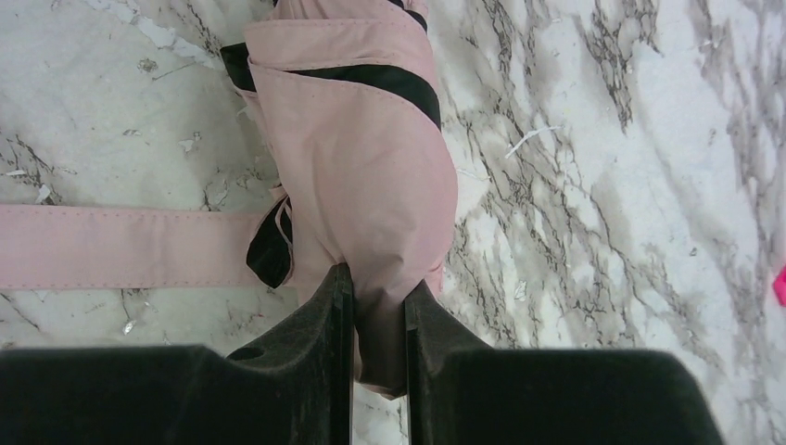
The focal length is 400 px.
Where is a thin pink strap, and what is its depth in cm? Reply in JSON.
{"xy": [72, 247], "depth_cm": 14.3}
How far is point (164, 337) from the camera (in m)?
0.156
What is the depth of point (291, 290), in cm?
17.2
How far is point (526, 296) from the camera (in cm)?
22.0
